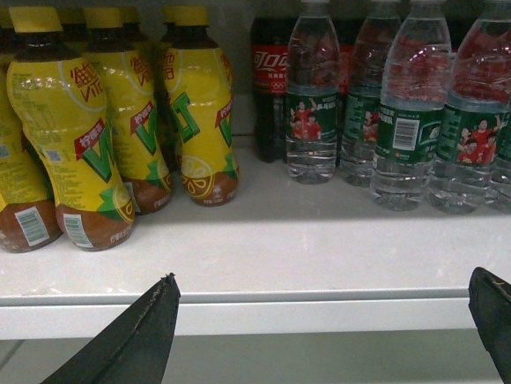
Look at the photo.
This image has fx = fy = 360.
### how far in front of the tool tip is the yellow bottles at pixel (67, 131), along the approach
195 millimeters ahead.

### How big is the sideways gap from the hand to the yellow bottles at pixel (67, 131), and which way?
Probably 181 millimeters left.

